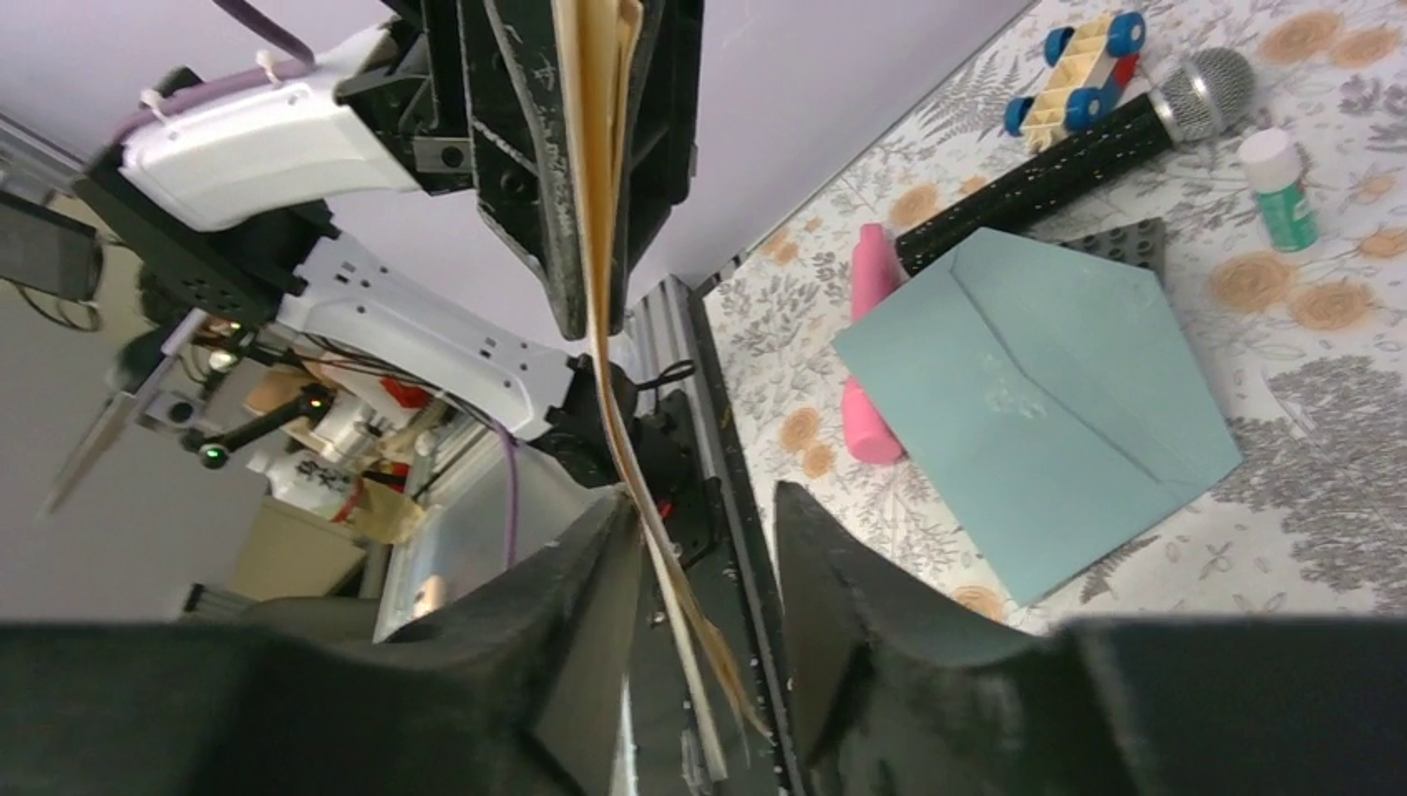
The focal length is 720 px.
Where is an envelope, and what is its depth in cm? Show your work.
Location: (1022, 365)
Edges: (927, 477), (1168, 306)
Apparent size = sqrt((1168 - 927)^2 + (477 - 306)^2) = 296 px
True size: about 15.8 cm
Depth = focal length * true size / apparent size = 720 * 15.8 / 296 = 38.4 cm
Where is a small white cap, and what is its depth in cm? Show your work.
Location: (1268, 153)
Edges: (1259, 131), (1282, 188)
Apparent size = sqrt((1282 - 1259)^2 + (188 - 131)^2) = 61 px
True size: about 2.9 cm
Depth = focal length * true size / apparent size = 720 * 2.9 / 61 = 34.2 cm
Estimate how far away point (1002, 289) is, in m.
0.454
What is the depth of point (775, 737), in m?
0.447
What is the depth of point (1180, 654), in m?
0.032
